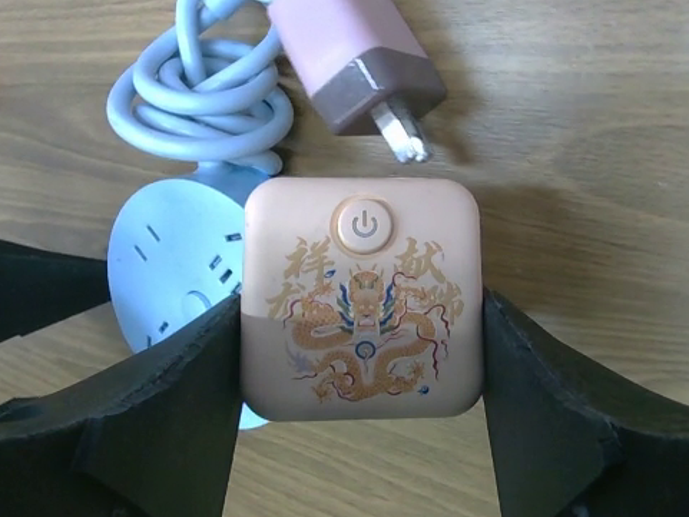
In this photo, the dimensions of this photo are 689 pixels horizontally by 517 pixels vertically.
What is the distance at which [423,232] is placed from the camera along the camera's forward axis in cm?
12.7

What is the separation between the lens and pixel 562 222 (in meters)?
0.168

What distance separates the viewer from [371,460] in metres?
0.228

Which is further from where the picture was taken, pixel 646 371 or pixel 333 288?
pixel 646 371

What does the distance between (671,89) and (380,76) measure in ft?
0.259

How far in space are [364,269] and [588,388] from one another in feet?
0.187

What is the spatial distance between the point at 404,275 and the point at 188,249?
109mm

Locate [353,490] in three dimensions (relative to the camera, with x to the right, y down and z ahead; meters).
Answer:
(0.004, 0.096, 0.238)

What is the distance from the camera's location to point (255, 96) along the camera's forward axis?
185mm

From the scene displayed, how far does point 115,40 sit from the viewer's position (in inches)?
9.94

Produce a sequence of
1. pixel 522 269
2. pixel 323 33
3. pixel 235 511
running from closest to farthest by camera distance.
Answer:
1. pixel 323 33
2. pixel 522 269
3. pixel 235 511

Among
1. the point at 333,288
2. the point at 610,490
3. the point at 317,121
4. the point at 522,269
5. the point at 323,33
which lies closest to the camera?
the point at 610,490

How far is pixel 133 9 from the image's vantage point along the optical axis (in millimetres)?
242

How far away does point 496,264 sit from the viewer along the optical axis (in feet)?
0.600

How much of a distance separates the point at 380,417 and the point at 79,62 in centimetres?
23.0

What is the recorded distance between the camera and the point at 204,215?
0.201m

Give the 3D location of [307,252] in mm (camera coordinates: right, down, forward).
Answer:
(-8, -1, 128)

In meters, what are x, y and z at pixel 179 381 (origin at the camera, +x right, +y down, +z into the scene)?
(-0.028, 0.021, 0.099)

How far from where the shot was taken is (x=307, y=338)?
12.7 centimetres

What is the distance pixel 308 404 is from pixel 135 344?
0.452ft

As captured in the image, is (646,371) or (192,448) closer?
(192,448)

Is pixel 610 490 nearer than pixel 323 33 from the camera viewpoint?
Yes

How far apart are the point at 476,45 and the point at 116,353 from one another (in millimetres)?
235
